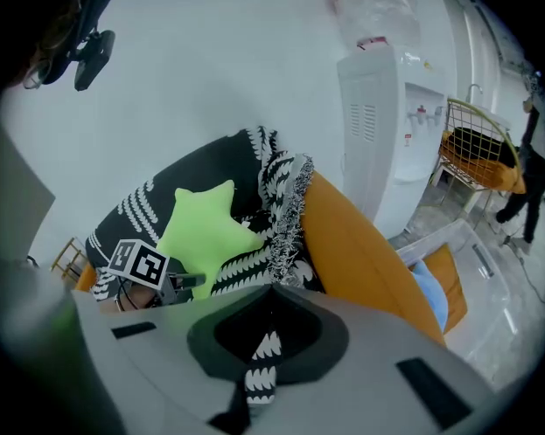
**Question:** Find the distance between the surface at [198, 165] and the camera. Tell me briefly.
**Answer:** Approximately 41.0 cm.

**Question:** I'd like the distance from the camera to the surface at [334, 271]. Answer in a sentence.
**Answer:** Its depth is about 15.1 cm.

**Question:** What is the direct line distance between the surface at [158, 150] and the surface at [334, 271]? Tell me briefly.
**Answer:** Straight line: 65.8 cm.

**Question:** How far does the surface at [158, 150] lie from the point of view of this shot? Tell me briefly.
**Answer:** Maybe 39.1 cm.

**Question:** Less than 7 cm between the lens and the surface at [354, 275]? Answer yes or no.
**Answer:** no

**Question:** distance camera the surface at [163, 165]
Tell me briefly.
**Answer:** About 43.0 cm.

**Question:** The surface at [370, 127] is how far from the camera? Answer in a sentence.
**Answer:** It's 33.2 cm away.

